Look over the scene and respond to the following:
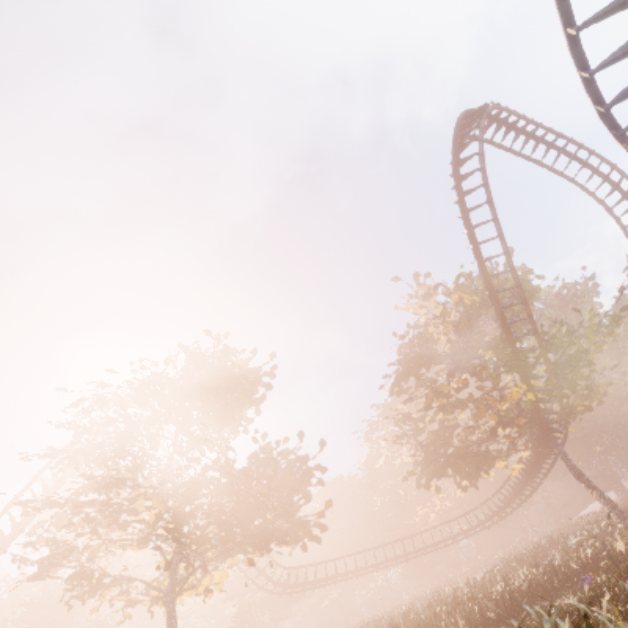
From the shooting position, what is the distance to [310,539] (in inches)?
855

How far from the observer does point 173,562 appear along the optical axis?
20.1 metres

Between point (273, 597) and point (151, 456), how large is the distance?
34.5 metres

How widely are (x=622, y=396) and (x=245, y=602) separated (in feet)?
178

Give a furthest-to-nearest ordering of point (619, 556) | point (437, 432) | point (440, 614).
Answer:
point (437, 432) → point (440, 614) → point (619, 556)

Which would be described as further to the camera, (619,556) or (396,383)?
(396,383)

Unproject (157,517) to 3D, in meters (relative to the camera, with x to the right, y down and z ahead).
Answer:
(-5.52, 7.46, 18.78)

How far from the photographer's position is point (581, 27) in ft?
32.5

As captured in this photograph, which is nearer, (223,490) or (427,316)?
(223,490)

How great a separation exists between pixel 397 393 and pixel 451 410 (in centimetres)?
369

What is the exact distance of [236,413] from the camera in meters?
22.8

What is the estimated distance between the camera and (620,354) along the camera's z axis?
222 ft

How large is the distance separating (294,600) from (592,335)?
125ft

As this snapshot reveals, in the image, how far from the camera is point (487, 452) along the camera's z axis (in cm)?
2714

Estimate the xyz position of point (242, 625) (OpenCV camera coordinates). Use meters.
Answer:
(-6.71, 30.44, 48.40)

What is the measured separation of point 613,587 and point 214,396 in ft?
53.7

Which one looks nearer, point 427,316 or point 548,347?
point 548,347

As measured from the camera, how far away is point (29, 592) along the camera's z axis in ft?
179

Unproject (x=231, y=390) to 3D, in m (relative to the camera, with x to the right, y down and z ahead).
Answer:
(-3.69, 3.69, 24.14)

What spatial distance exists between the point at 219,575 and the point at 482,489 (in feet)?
182

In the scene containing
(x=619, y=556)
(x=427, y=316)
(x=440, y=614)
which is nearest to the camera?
(x=619, y=556)

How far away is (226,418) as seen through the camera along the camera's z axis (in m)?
22.4

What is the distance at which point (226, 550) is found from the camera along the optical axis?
1918cm
